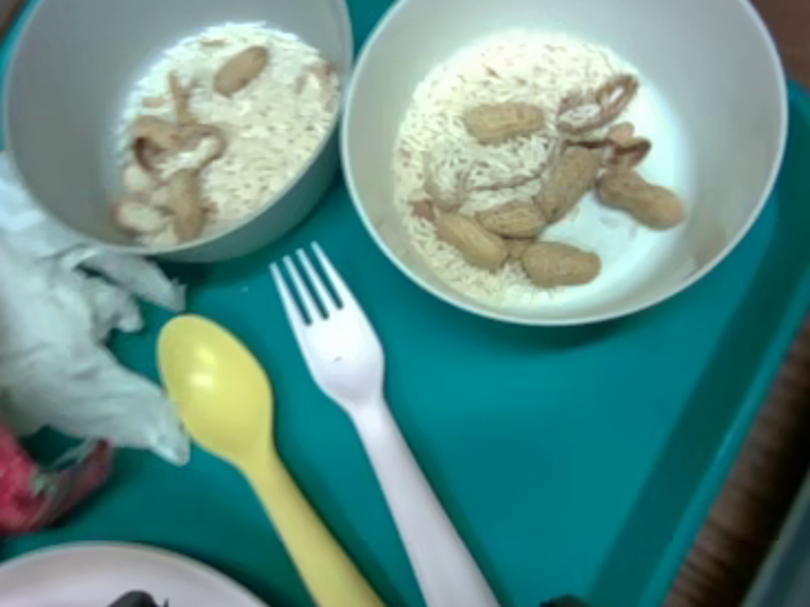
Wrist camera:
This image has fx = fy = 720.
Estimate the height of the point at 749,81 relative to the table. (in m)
Its height is 0.025 meters.
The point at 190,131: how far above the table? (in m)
It's 0.000 meters up.
